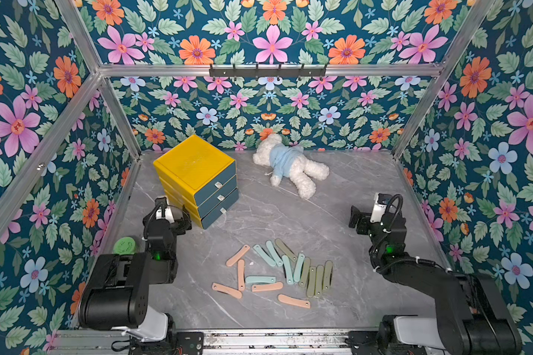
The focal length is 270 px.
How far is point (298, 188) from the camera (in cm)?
106.1
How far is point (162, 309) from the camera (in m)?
0.82
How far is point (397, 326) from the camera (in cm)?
64.2
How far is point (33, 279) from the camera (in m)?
0.71
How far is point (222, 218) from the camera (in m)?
1.01
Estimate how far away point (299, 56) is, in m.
0.93
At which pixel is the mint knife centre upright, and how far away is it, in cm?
(289, 277), 87.0 cm
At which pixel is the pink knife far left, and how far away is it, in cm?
(219, 287), 85.3 cm
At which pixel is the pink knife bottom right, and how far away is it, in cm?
(304, 304), 82.5 cm
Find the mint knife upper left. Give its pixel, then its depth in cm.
(262, 254), 92.2 cm
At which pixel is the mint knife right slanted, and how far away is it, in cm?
(300, 264), 89.6 cm
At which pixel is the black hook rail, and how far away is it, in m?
(234, 72), 0.936 m
